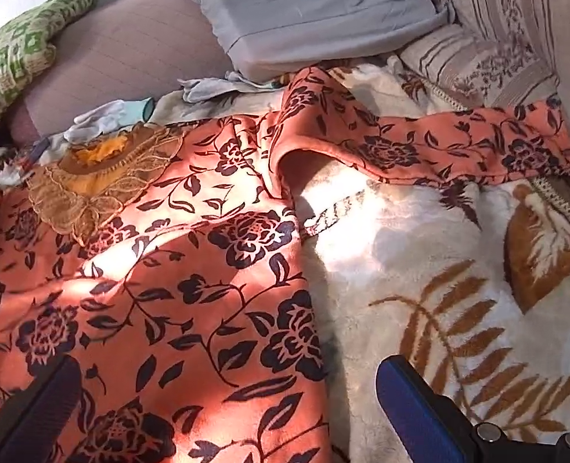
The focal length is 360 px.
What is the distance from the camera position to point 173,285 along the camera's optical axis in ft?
0.94

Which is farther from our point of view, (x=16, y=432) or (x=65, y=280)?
(x=65, y=280)

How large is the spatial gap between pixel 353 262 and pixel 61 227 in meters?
0.34

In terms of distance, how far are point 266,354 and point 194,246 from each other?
12.6 centimetres

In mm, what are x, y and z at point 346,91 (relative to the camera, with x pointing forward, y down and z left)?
(408, -169, -79)

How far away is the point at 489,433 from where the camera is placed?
0.222ft

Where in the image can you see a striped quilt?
(567, 15)

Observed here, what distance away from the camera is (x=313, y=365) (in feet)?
0.71

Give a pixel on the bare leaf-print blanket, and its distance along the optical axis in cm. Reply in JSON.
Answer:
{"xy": [480, 282], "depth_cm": 21.6}

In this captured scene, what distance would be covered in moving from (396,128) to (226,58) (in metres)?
0.33

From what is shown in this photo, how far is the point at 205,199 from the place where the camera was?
37.9 cm

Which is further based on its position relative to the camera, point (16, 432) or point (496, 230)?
point (496, 230)

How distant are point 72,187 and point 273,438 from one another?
0.43 meters

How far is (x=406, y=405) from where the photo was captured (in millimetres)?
93

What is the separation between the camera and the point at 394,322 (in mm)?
225

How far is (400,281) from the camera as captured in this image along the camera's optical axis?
0.768 ft

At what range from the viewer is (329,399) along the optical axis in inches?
8.48

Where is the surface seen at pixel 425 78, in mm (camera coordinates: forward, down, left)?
(486, -235, -225)

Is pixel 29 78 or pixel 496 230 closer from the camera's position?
pixel 496 230
